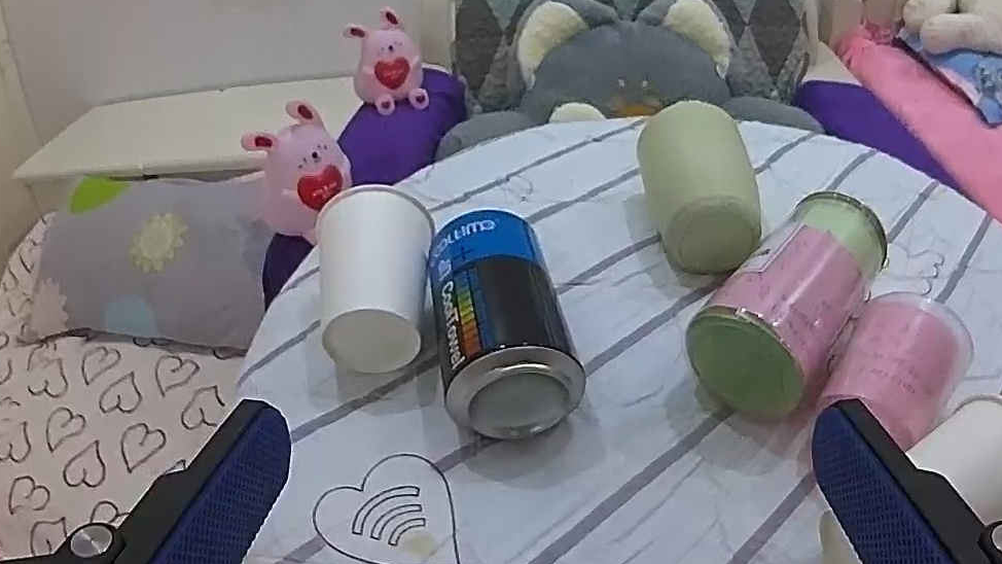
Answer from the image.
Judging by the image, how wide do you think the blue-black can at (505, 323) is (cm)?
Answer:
6.1
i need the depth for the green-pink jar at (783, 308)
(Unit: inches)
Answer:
10.9
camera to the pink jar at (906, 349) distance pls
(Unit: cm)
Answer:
25.4
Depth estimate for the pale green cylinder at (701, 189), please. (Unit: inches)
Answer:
14.8
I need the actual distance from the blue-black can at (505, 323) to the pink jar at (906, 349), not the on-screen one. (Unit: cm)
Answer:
18.6
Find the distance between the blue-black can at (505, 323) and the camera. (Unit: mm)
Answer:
277
